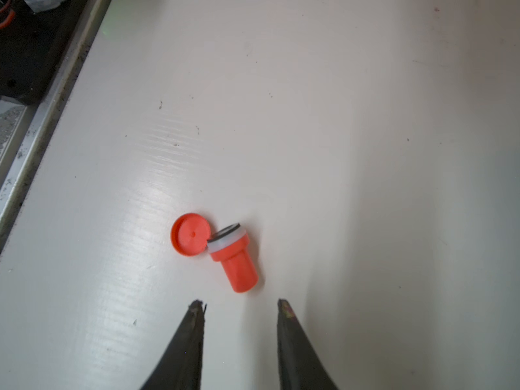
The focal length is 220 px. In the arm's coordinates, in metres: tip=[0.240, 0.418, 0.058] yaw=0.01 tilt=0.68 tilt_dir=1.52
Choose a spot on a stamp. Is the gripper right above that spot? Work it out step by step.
Stamp: pixel (233, 262)
Where the gripper would land: (238, 295)
Gap right in the image ≈ -0.003 m
Gap up in the image ≈ 0.018 m
Image right, in the arm's axes = (cos(yaw), sin(yaw)) = (cos(0.01), sin(0.01)) = (1.000, 0.010)
Image up, in the arm's axes = (-sin(yaw), cos(yaw)) = (-0.010, 1.000)
Move = gap right * image right + gap up * image up = -0.003 * (1.000, 0.010) + 0.018 * (-0.010, 1.000) = (-0.003, 0.018) m
New position = tip + move = (0.240, 0.418) + (-0.003, 0.018) = (0.237, 0.436) m
Length of the move = sqrt((-0.003)^2 + 0.018^2) = 0.018 m
Lined up (within 0.02 m)? 0.018 < 0.02, so yes
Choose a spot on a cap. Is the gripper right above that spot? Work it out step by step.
Cap: pixel (191, 234)
Where the gripper would land: (238, 295)
Gap right in the image ≈ -0.032 m
Gap up in the image ≈ 0.034 m
Image right, in the arm's axes = (cos(yaw), sin(yaw)) = (cos(0.01), sin(0.01)) = (1.000, 0.010)
Image up, in the arm's axes = (-sin(yaw), cos(yaw)) = (-0.010, 1.000)
Move = gap right * image right + gap up * image up = -0.032 * (1.000, 0.010) + 0.034 * (-0.010, 1.000) = (-0.032, 0.034) m
New position = tip + move = (0.240, 0.418) + (-0.032, 0.034) = (0.208, 0.452) m
Length of the move = sqrt((-0.032)^2 + 0.034^2) = 0.047 m
Lined up (within 0.02 m)? 0.047 >= 0.02, so no
